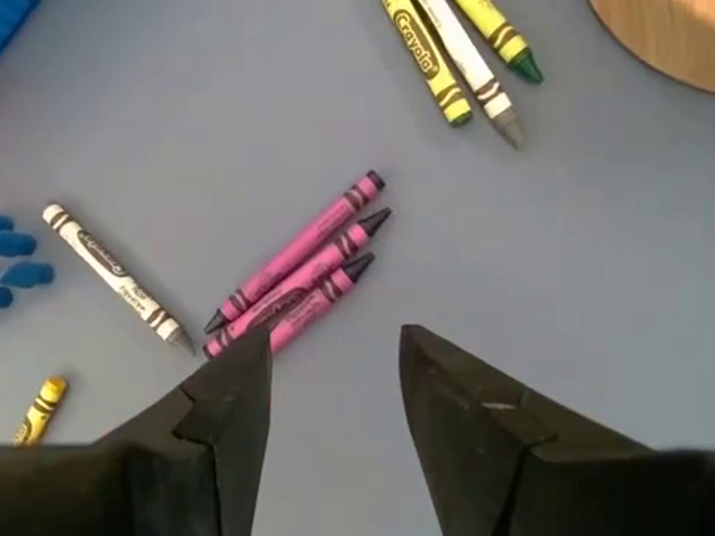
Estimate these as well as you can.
If the gripper pulled the yellow crayon near x=435, y=69 sideways toward itself, which way would the yellow crayon near x=435, y=69 slide, left or right, from the camera's view?
Answer: left
Moving your eyes upward from the bottom of the picture, which do you hit first: the yellow crayon near x=435, y=69 or the purple wax crayon near x=289, y=291?
Answer: the purple wax crayon
If the purple wax crayon near x=289, y=291 should be pushed away from the yellow crayon near x=435, y=69, do the fingers go on its right or left side in the camera image?
Answer: right
